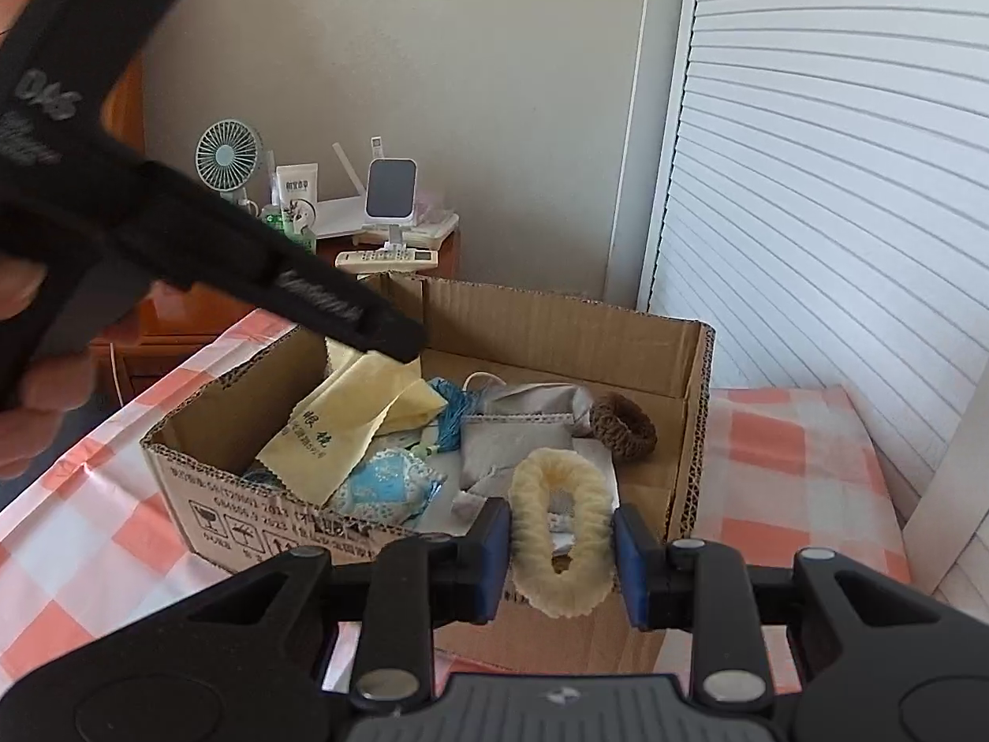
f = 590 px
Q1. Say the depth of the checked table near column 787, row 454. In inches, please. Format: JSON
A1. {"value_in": 15.5}

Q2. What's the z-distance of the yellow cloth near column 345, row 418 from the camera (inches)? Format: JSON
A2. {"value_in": 12.5}

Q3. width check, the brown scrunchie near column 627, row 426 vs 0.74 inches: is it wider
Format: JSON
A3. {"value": true}

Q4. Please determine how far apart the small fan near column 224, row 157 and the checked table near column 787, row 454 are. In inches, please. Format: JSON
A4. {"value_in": 30.8}

